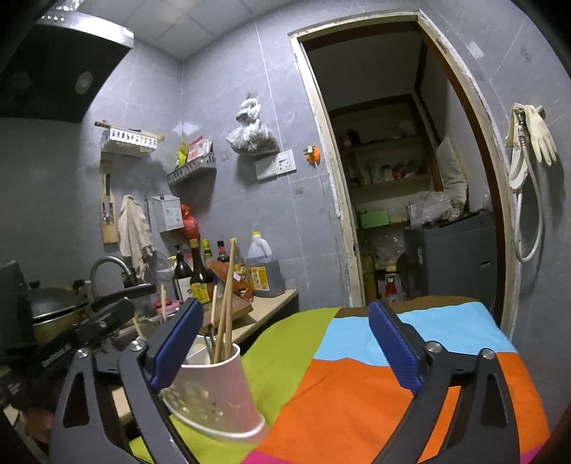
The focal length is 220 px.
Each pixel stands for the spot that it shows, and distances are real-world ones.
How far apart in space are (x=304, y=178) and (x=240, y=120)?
0.37m

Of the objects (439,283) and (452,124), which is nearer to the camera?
(439,283)

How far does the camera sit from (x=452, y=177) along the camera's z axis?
1.22 meters

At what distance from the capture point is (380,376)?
24.8cm

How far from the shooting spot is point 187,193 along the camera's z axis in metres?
1.07

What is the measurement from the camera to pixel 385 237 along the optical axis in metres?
1.84

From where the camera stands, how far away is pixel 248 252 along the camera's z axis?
0.86 metres

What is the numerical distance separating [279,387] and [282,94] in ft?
3.32

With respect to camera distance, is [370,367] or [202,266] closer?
[370,367]

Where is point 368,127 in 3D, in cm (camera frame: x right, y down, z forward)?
(83.0, -108.3, 184.4)

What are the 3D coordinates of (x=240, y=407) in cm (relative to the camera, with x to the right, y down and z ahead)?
(-4.5, 17.7, 17.7)

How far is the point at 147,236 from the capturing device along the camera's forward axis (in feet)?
2.59

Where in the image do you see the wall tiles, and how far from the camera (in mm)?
[278,71], 811 mm

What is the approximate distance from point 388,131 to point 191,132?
1.75 meters

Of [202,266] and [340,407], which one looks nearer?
[340,407]

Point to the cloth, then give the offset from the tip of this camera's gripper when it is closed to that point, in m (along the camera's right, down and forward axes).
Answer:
(357, 386), offset (0.102, 0.170, 0.114)

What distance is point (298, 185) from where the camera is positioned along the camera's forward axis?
82.8 cm

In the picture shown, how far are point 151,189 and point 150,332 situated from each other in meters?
0.84

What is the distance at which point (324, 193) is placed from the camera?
79.4cm
